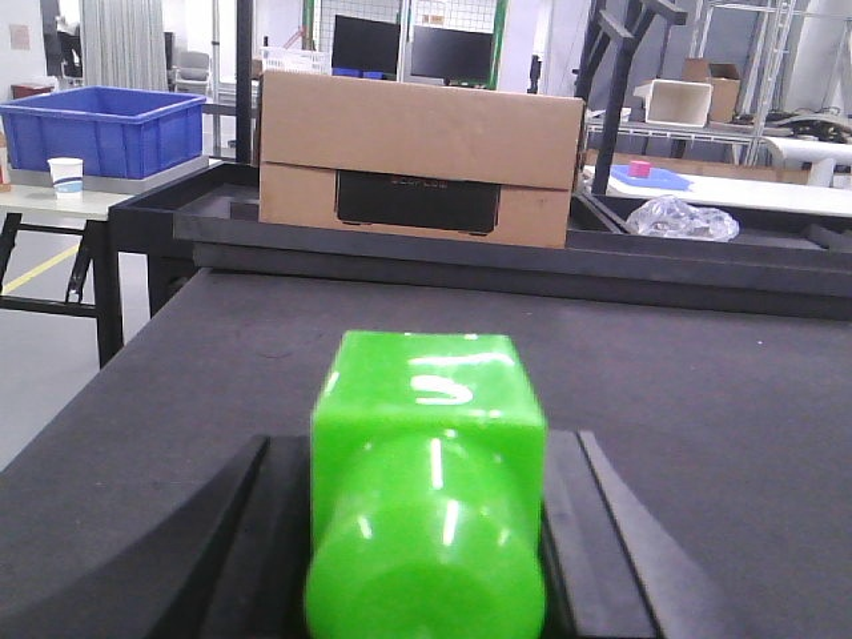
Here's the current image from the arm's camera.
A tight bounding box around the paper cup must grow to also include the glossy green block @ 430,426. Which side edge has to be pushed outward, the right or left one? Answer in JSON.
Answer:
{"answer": "right"}
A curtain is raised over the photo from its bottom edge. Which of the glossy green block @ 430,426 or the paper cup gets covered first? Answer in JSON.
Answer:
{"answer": "the glossy green block"}
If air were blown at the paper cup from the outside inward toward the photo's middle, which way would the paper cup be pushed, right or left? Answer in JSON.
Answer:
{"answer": "right"}
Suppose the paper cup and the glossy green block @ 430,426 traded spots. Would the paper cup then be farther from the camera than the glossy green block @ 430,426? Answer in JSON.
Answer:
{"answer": "no"}
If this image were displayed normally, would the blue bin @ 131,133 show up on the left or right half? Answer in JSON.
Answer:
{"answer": "left"}
